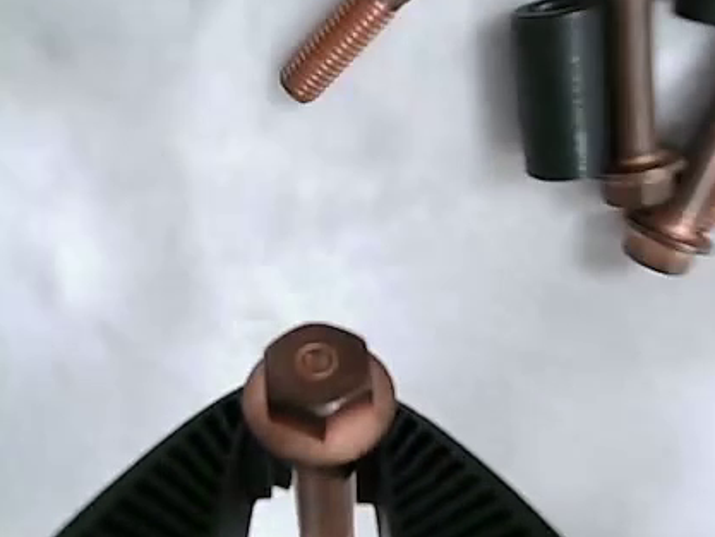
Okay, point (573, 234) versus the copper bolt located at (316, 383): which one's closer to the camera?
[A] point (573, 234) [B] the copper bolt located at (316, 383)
B
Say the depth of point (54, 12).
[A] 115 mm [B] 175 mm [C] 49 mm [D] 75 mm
B
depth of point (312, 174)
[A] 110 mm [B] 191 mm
B
